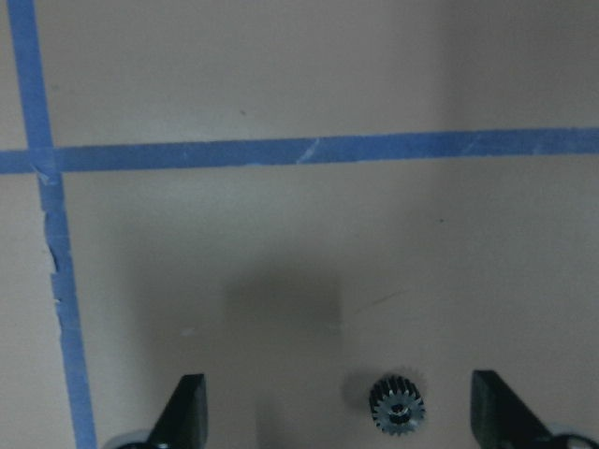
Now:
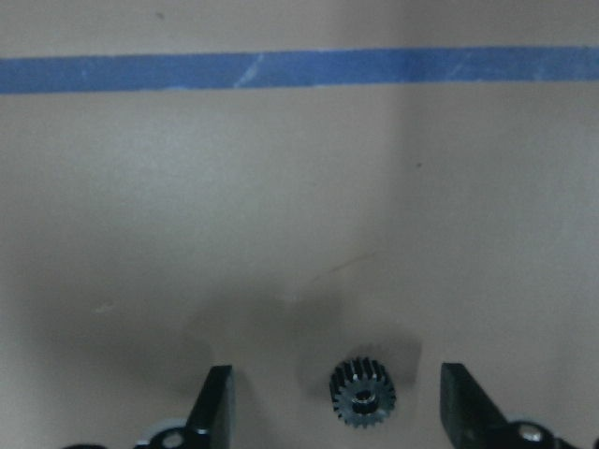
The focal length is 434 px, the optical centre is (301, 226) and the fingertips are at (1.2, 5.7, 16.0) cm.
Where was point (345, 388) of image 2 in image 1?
[382, 402]
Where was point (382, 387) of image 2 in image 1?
[413, 401]
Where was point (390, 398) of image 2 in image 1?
[420, 410]
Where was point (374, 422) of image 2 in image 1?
[407, 431]
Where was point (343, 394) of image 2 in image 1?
[380, 406]
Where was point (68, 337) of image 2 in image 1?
[160, 354]
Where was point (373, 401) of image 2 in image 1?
[406, 413]
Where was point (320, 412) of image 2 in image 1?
[361, 422]
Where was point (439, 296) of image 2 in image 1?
[461, 327]
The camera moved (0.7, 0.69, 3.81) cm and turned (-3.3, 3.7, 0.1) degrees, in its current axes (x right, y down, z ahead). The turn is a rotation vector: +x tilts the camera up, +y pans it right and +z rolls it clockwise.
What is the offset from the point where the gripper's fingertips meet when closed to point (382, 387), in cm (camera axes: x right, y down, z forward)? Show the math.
Match in image 1: (413, 401)
Lens distortion: small
Without the rotation = (413, 401) rotated by (3.3, -3.7, -0.1) degrees = (382, 370)
Parallax in y = 370 − 387 = -17 px
Pixels from centre = 370 − 226 = 144 px
Depth = (focal length × move down − pixels from centre × move ahead) / parallax = (434 × 0.69 − 144 × 3.81) / (-17) = (299.46 − 548.64) / (-17) = -249.18 / (-17) = 14.7 cm
Right of the camera = (x − centre x) × depth / focal length = (382 − 301) × 14.7 / 434 = 2.7 cm
Down from the camera = (y − centre y) × depth / focal length = (387 − 226) × 14.7 / 434 = 5.5 cm
From the fingertips = (right, down, depth) − fingertips = (2.7, 5.5, 14.7) − (1.2, 5.7, 16.0) = (1.5, -0.2, -1.3) cm
Between the fingers? yes
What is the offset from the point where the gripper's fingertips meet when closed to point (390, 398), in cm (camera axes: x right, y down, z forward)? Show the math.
Match in image 1: (420, 410)
Lens distortion: small
Without the rotation = (420, 410) rotated by (3.3, -3.7, -0.1) degrees = (388, 378)
Parallax in y = 378 − 398 = -20 px
Pixels from centre = 378 − 226 = 152 px
Depth = (focal length × move down − pixels from centre × move ahead) / parallax = (434 × 0.69 − 152 × 3.81) / (-20) = (299.46 − 579.12) / (-20) = -279.66 / (-20) = 14.0 cm
Right of the camera = (x − centre x) × depth / focal length = (390 − 301) × 14.0 / 434 = 2.9 cm
Down from the camera = (y − centre y) × depth / focal length = (398 − 226) × 14.0 / 434 = 5.5 cm
From the fingertips = (right, down, depth) − fingertips = (2.9, 5.5, 14.0) − (1.2, 5.7, 16.0) = (1.7, -0.2, -2.0) cm
Between the fingers? yes
